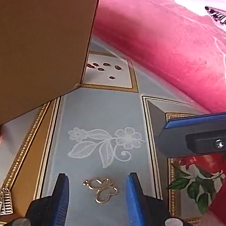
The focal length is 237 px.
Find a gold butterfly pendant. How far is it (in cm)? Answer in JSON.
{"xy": [101, 191], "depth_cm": 14.7}
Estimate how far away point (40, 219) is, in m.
0.08
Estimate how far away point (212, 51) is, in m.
0.28
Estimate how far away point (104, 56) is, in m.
0.26
